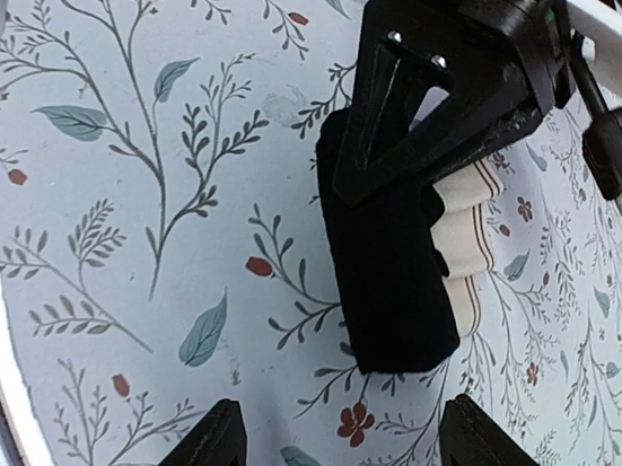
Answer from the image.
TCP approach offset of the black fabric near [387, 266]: 6.0 cm
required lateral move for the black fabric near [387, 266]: right
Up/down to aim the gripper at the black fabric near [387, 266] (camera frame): up
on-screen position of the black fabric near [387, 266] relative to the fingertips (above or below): above
